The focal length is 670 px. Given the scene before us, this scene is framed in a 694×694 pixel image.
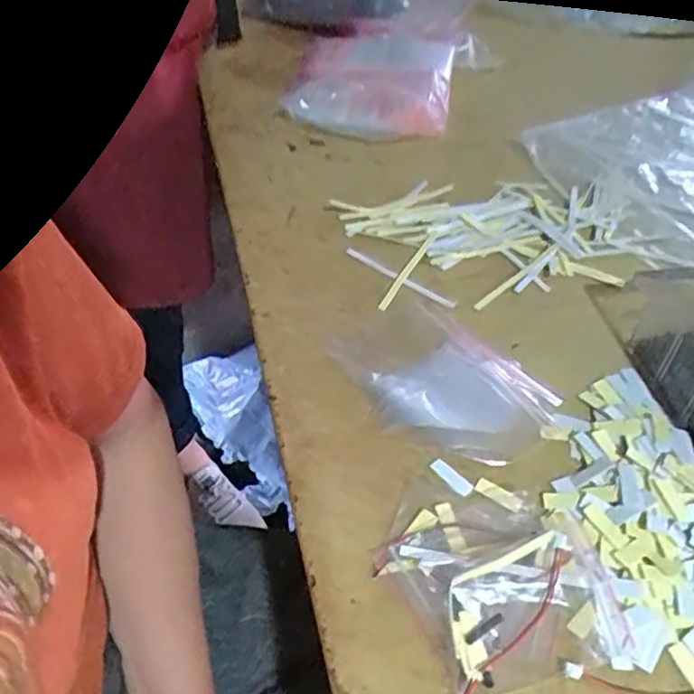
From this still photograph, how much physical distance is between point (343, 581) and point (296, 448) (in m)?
0.088

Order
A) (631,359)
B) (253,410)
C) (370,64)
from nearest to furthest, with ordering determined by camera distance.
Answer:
(631,359) < (370,64) < (253,410)

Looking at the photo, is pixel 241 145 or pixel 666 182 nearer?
pixel 666 182

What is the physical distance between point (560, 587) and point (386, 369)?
0.569 feet

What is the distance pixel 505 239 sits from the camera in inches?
21.64

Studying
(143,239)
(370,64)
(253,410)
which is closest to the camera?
(370,64)

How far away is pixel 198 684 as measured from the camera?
435 millimetres

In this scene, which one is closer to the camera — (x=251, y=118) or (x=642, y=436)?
(x=642, y=436)

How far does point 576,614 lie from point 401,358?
0.193 meters

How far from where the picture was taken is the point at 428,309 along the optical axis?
0.499 meters

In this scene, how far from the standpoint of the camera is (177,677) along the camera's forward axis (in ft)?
1.418

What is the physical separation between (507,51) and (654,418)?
475 millimetres

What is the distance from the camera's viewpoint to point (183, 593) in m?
0.444

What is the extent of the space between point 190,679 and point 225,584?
0.124 metres

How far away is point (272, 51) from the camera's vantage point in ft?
2.463

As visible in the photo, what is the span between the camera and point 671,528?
37.5 centimetres

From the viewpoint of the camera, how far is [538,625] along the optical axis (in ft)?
1.140

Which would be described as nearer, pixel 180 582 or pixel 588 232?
pixel 180 582

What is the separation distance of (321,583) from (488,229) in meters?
0.326

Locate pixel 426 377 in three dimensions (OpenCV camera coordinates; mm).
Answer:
(53, 20, 455)

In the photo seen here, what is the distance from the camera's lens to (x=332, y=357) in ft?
1.524

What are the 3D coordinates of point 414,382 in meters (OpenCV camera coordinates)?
(0.045, 0.024, 0.448)

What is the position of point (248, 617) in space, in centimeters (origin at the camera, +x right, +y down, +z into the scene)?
(-8.0, 22.1, 55.1)
